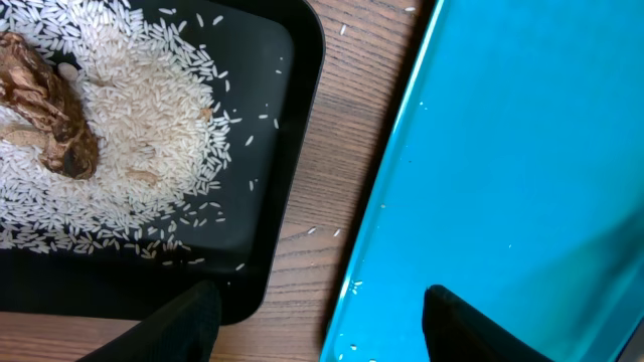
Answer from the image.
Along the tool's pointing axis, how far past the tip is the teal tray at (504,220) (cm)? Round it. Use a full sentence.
To be level with the teal tray at (504,220), the gripper must still advance 15 cm.
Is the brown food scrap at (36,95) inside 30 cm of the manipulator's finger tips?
yes
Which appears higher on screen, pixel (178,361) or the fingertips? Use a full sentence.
The fingertips are higher in the frame.
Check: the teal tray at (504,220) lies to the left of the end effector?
no
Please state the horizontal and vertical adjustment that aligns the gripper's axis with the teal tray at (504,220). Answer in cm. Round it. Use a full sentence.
To center the teal tray at (504,220) on the tool axis, the gripper moves 14 cm right and 7 cm down.
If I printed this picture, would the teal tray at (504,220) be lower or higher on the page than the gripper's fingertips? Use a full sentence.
In the picture, the teal tray at (504,220) appears higher than the gripper's fingertips.
